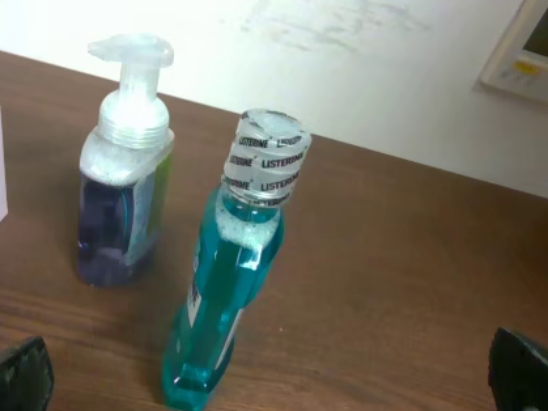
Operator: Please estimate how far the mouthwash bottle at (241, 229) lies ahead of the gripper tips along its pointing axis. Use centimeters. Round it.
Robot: 9 cm.
